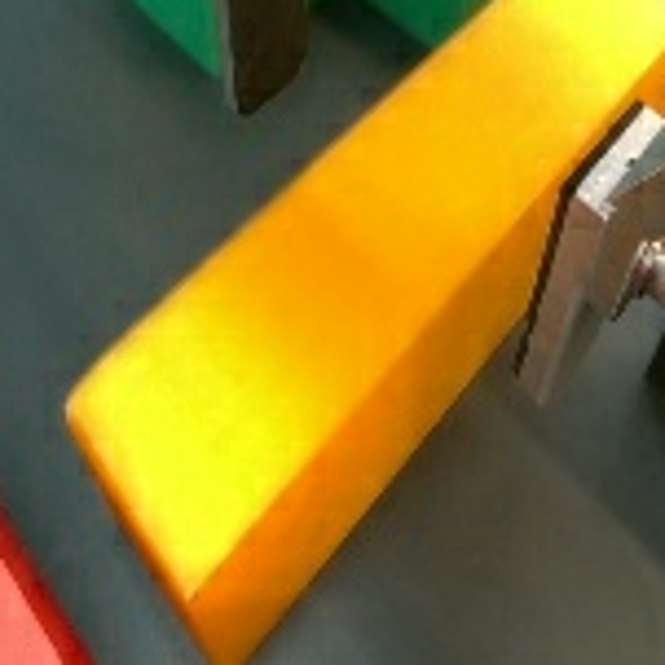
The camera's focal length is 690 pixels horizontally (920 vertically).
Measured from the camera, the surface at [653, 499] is 14.8 centimeters away.
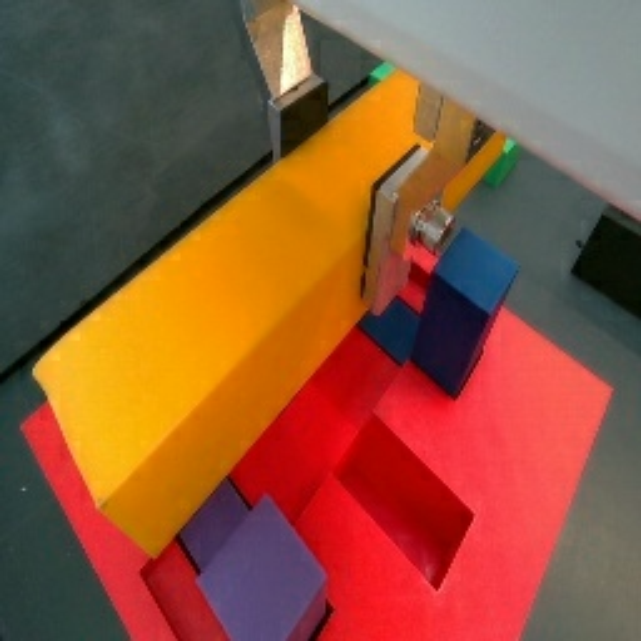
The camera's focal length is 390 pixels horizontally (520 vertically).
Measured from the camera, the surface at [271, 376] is 11.1 centimeters away.
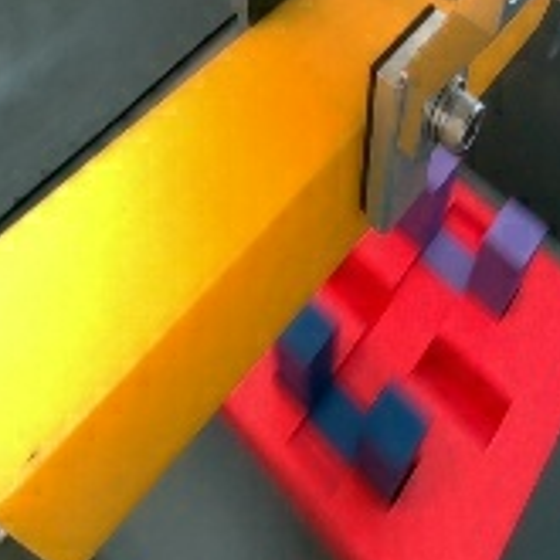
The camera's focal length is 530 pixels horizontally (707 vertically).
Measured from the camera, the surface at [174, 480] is 40.6 centimeters away.
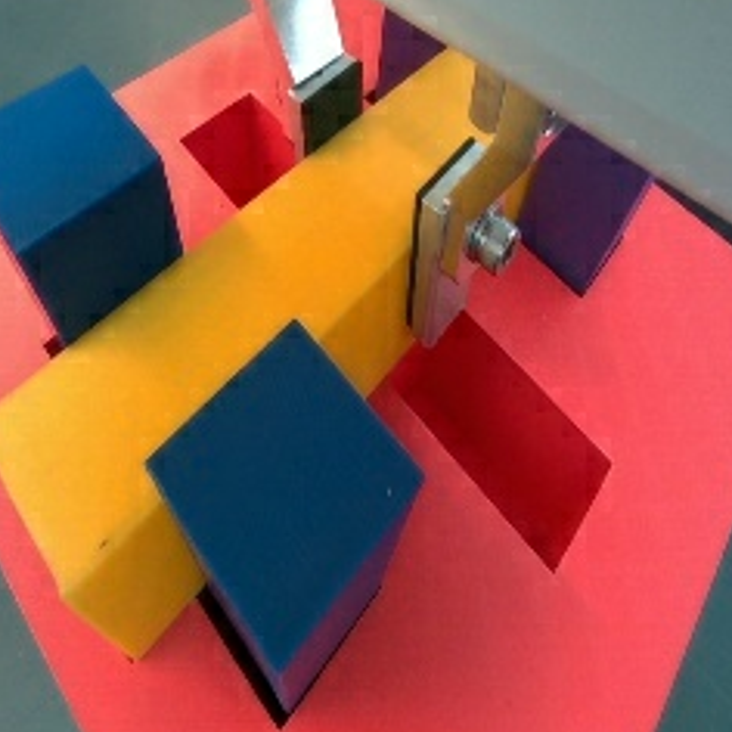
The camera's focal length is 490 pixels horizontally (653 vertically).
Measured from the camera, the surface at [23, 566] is 11.2 centimeters away.
